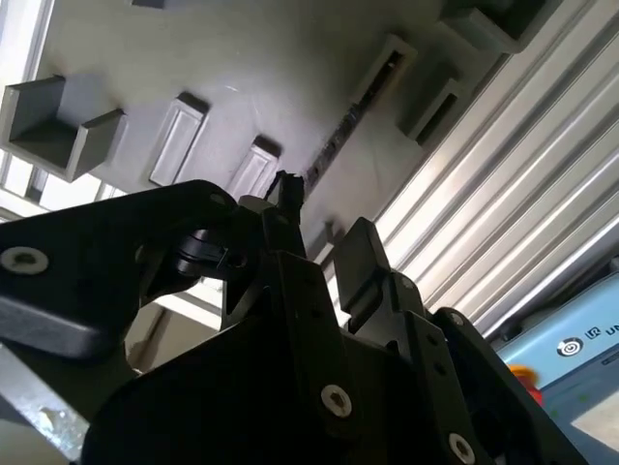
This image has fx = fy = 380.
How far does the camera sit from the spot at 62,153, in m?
Around 0.203 m.
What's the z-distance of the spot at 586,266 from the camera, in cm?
27.6 cm, roughly.
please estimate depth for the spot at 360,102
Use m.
That's 0.197 m.
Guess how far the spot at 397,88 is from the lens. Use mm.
Maybe 210 mm.
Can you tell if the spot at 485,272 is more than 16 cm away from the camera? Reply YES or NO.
YES
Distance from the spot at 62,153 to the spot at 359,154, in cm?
About 16.4 cm apart.
